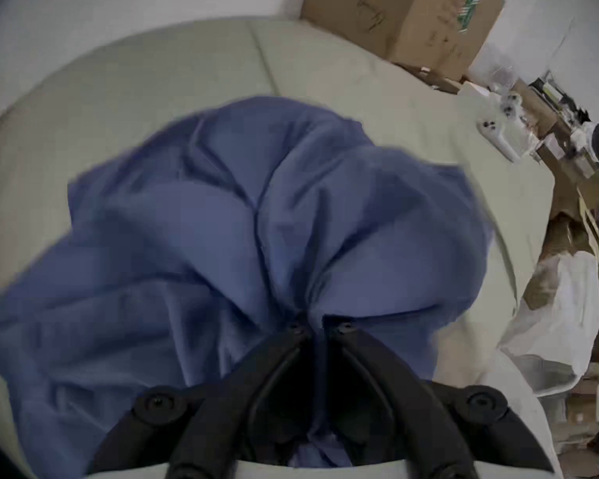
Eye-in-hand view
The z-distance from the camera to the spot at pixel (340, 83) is 281 millimetres.
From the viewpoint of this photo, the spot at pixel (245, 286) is 122 millimetres away.
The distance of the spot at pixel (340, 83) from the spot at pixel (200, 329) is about 353 millimetres.
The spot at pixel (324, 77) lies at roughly 279 millimetres from the camera.
